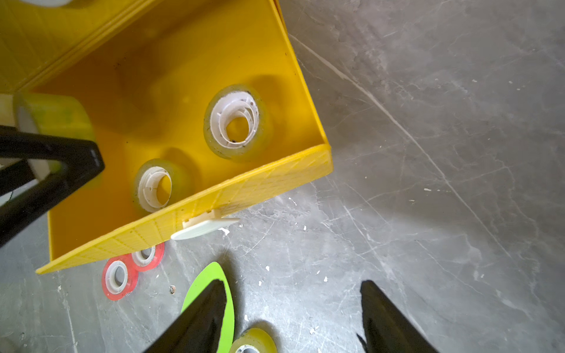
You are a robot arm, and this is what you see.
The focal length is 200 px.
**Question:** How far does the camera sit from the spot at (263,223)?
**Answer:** 0.231 meters from the camera.

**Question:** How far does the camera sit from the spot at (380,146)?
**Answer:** 0.212 meters from the camera.

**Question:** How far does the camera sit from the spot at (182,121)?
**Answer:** 0.186 meters from the camera.

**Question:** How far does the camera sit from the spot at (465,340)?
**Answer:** 0.170 meters from the camera.

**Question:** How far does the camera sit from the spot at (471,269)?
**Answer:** 0.177 meters from the camera.

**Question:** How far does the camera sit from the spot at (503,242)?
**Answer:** 0.174 meters from the camera.

